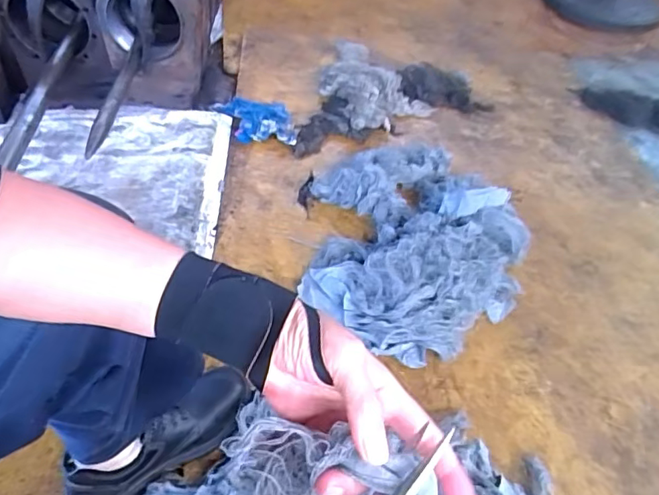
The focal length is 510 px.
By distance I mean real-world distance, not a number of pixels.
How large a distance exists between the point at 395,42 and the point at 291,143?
0.541m

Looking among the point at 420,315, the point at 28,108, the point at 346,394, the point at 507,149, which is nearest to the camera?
the point at 346,394

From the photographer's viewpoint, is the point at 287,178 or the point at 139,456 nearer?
the point at 139,456

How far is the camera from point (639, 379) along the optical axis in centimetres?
87.4

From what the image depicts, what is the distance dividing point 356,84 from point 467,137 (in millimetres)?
296

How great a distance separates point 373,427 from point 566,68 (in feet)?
4.858

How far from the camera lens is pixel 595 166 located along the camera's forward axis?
119.1cm

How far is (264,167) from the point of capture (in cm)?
113.6

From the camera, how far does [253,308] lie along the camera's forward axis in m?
0.330

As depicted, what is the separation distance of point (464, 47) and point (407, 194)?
0.657m

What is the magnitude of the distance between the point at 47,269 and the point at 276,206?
0.757m

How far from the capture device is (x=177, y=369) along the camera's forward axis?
0.618 m

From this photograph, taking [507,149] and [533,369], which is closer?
[533,369]

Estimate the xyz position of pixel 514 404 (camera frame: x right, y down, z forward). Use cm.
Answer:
(29.1, 24.6, 83.0)

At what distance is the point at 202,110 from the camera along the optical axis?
121.0 centimetres

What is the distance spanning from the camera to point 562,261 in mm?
1017

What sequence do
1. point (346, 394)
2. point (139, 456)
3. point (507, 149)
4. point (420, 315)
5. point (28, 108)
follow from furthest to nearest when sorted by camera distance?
point (507, 149) → point (28, 108) → point (420, 315) → point (139, 456) → point (346, 394)

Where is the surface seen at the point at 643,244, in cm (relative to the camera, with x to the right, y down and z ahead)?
(63.2, -0.7, 105.4)

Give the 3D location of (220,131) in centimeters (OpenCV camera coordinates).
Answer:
(-25.2, -26.9, 117.7)

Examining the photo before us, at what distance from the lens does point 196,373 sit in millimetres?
649

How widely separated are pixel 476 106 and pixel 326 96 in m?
0.382

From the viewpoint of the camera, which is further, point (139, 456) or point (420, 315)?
point (420, 315)

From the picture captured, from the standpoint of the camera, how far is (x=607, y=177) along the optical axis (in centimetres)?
117.5
